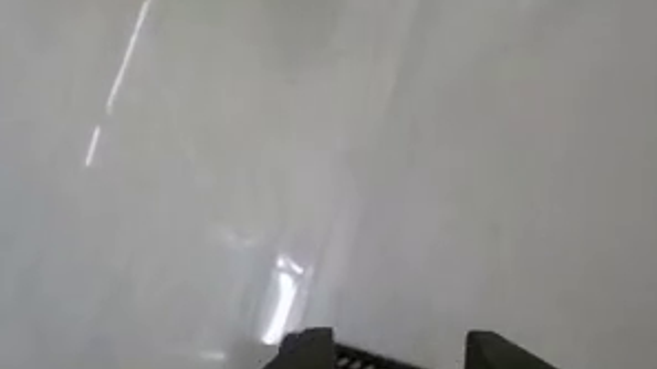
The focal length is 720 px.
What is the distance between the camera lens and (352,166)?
41.8cm

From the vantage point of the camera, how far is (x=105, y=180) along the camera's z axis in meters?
0.376

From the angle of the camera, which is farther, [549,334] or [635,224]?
[635,224]

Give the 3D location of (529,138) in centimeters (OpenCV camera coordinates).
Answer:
(12.9, -2.9, 45.8)

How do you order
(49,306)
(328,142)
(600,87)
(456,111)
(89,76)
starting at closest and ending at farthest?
(49,306) → (89,76) → (328,142) → (456,111) → (600,87)

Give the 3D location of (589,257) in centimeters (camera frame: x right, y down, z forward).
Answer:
(16.7, 4.7, 45.2)

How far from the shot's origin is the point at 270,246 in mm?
393

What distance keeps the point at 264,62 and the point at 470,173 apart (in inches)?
5.52

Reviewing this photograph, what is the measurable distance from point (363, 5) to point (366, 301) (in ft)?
0.590

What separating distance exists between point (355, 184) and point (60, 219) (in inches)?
6.33

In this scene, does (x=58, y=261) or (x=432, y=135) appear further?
(x=432, y=135)

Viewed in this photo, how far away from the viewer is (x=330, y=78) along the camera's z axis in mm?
427

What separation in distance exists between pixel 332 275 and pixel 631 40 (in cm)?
27.5

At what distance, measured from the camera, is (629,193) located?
472mm

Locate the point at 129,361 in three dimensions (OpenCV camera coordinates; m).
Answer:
(-0.101, 0.090, 0.358)

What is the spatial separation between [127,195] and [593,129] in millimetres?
300

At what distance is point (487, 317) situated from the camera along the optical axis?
1.384 feet

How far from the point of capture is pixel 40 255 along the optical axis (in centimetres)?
35.8

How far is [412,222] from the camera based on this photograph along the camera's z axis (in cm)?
42.2

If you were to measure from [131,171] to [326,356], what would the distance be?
30.7 centimetres

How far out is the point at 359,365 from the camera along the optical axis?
347 millimetres

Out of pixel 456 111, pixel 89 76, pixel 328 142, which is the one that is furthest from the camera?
pixel 456 111

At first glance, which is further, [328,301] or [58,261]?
[328,301]
